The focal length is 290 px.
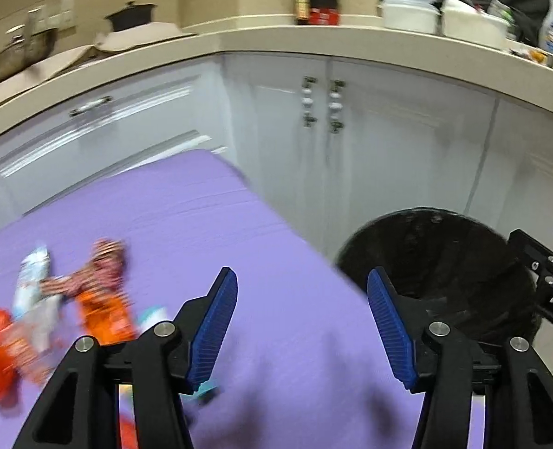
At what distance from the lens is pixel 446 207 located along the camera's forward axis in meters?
0.486

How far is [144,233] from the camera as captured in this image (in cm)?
28.6

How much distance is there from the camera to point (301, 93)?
24.29 inches

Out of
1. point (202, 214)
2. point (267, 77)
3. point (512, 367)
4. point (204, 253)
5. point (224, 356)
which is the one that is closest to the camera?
point (512, 367)

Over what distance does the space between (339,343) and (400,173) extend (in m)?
0.447

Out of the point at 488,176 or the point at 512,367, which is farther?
the point at 488,176

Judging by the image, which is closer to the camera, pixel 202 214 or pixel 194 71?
pixel 202 214

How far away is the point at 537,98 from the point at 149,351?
474mm

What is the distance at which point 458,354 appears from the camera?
0.200ft

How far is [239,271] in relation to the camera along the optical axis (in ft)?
0.787

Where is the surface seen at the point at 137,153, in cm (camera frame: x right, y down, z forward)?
(-39.6, -19.2, 72.5)

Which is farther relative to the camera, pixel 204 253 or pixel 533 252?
pixel 204 253

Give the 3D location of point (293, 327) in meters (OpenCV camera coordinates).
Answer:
(0.011, 0.074, 0.195)

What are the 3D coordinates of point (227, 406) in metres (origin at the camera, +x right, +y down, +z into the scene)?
(-0.033, 0.114, 0.152)

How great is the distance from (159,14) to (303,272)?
4.451 ft

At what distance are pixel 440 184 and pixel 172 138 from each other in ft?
2.356

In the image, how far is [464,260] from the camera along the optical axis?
379mm

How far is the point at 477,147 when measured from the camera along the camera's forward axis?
38.2 cm

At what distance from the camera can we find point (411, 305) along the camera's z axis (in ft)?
0.288

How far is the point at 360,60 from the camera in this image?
0.462 meters

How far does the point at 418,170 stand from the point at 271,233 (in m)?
0.372

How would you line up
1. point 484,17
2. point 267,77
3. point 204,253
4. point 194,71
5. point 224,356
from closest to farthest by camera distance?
point 224,356 → point 204,253 → point 484,17 → point 267,77 → point 194,71
